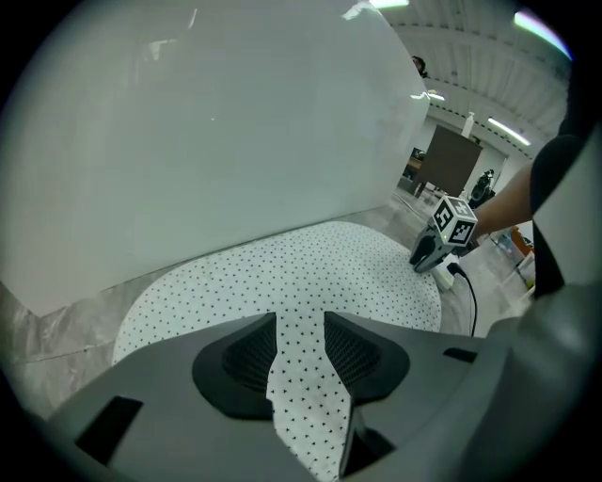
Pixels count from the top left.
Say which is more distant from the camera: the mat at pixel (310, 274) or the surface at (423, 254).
surface at (423, 254)
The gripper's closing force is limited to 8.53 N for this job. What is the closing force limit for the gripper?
The closing force limit is 8.53 N.
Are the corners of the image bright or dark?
The corners are dark, with the view fading to black around a rounded edge.
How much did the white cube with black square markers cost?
The photo can't show what the cube cost, so I can't tell.
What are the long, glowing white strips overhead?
Ceiling lights
